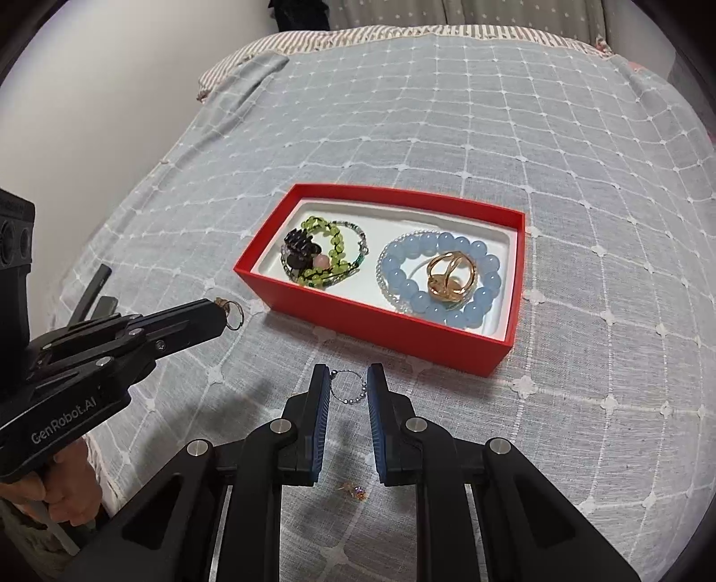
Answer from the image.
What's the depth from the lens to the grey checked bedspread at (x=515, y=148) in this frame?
Its depth is about 27.5 centimetres.
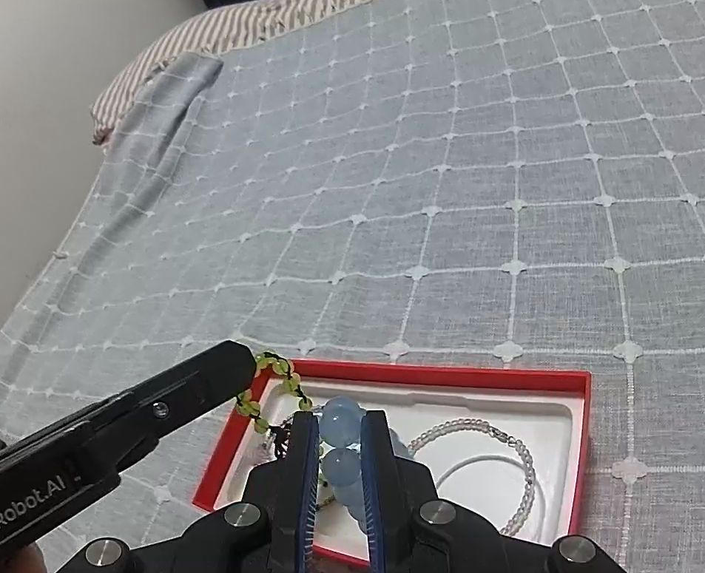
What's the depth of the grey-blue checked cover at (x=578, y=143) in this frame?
Its depth is about 37.3 centimetres.
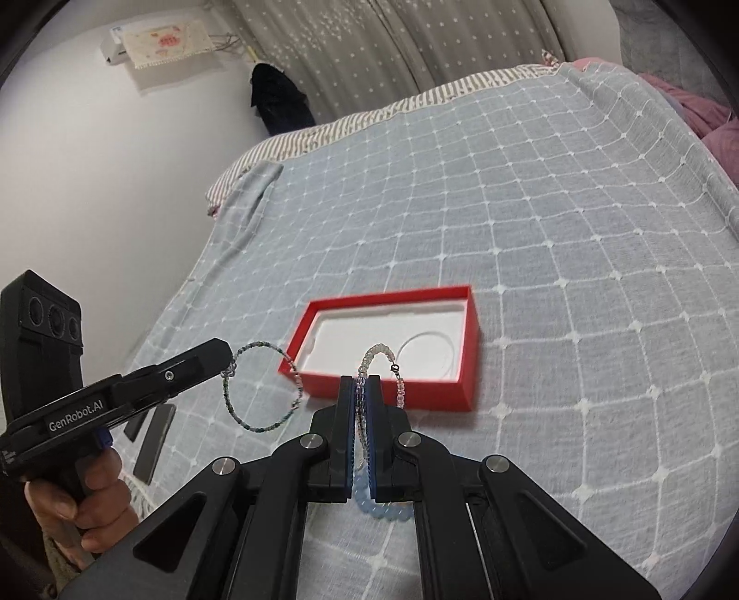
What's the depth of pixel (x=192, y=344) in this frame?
Its depth is about 53.5 centimetres.
